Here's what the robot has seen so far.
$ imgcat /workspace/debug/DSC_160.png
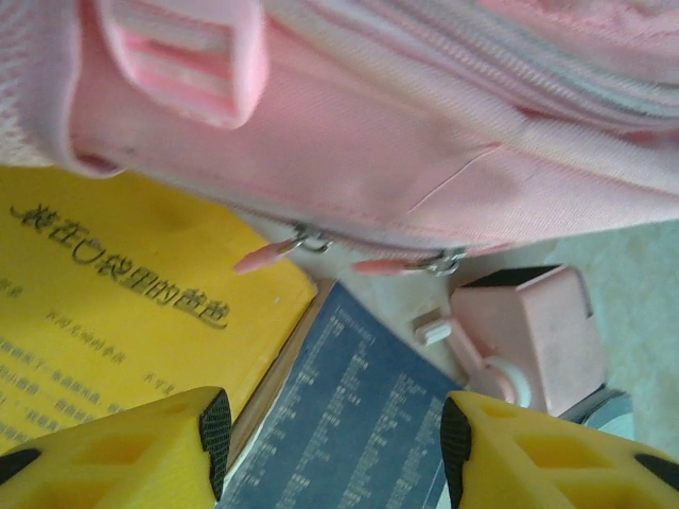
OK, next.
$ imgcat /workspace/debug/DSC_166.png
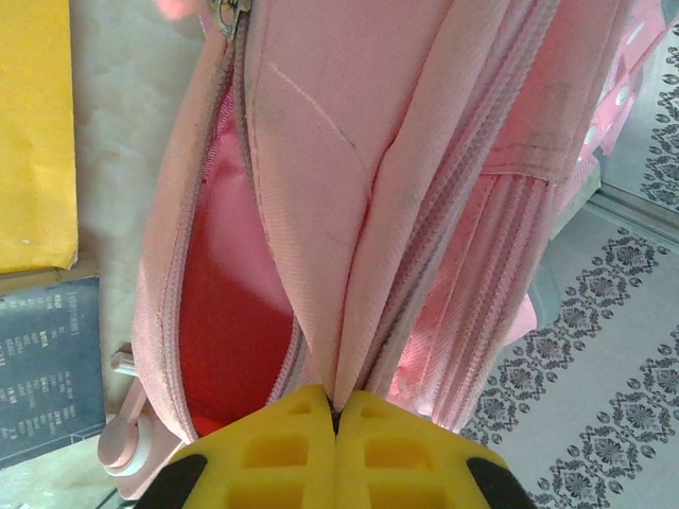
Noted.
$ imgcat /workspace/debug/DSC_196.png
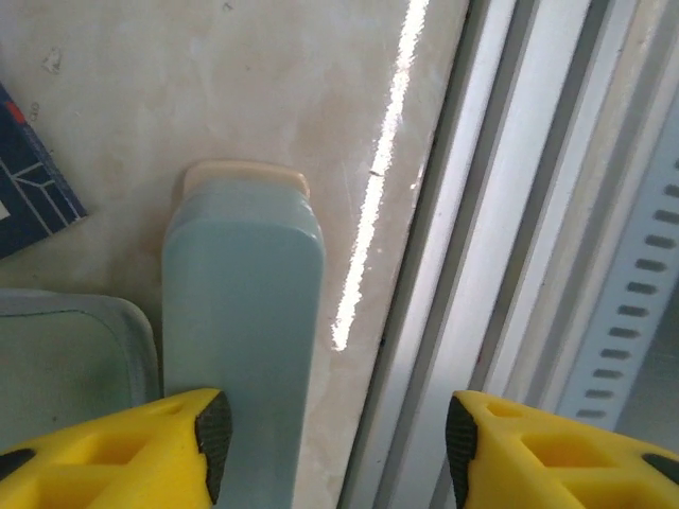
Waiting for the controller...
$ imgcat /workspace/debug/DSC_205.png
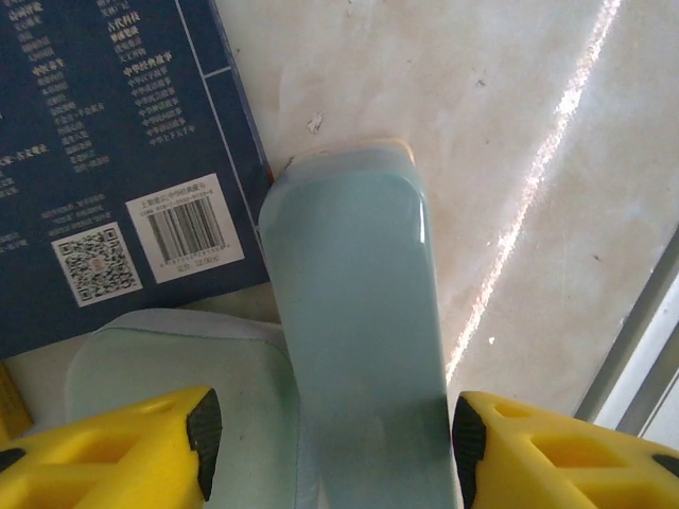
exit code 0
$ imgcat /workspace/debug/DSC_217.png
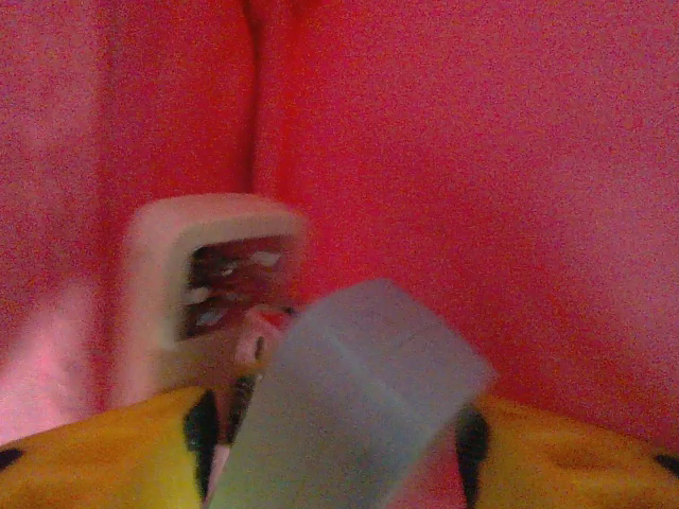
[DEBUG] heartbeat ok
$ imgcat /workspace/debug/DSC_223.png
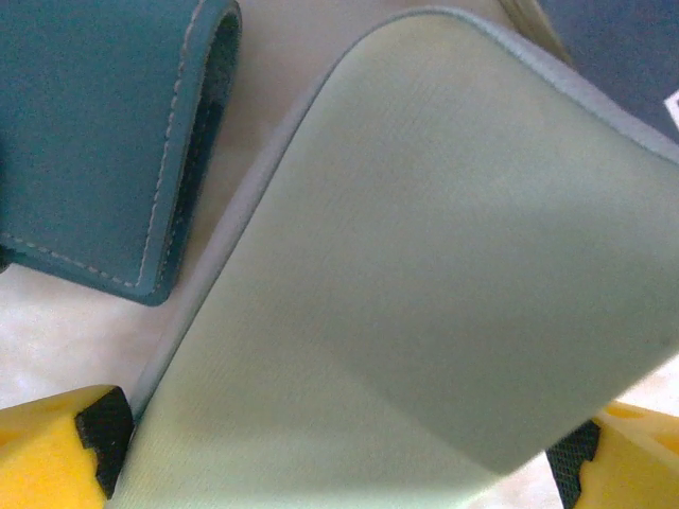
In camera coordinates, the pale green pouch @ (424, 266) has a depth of 0.07 m.
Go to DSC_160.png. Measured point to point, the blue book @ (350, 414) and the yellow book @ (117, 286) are 0.12 m apart.
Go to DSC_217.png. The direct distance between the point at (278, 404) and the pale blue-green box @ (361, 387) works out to 0.02 m.
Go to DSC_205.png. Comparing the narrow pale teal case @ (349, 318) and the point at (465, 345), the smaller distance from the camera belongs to the narrow pale teal case @ (349, 318).
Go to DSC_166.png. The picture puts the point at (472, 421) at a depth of 0.62 m.
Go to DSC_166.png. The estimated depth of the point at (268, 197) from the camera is 0.09 m.
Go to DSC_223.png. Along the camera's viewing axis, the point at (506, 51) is 0.06 m out.
